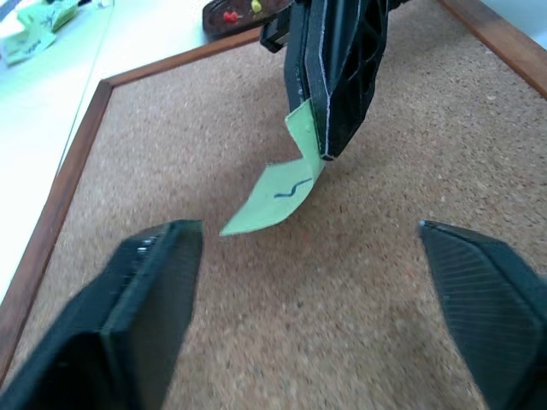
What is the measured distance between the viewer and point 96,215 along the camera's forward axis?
19.6cm

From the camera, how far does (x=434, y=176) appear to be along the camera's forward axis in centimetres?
14.9

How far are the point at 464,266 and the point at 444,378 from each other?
45mm

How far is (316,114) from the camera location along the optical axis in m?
0.109

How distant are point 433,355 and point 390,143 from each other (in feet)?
0.332

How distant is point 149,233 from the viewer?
83 mm

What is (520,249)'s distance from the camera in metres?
0.120

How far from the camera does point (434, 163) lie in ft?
0.502

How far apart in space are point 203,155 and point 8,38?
19.24 inches

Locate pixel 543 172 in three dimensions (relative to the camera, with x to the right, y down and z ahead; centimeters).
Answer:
(11.1, -1.5, 13.6)

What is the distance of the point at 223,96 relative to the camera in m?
0.237

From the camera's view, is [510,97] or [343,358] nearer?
[343,358]

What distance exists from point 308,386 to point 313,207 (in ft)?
0.246

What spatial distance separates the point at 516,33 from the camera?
193 mm

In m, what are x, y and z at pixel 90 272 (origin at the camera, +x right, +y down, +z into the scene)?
(-0.093, 0.033, 0.170)

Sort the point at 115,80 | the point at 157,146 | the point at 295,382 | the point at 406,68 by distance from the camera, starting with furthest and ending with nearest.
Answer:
the point at 115,80 > the point at 157,146 > the point at 406,68 > the point at 295,382

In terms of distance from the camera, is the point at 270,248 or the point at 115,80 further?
the point at 115,80

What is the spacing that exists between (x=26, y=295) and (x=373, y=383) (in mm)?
170

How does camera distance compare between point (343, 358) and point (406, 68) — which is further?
point (406, 68)

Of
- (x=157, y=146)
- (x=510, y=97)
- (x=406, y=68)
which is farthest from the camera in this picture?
(x=157, y=146)

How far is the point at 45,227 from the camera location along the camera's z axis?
0.199 meters

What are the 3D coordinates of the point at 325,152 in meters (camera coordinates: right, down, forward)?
(0.017, -0.018, 0.108)

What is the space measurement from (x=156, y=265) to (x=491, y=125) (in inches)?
6.42
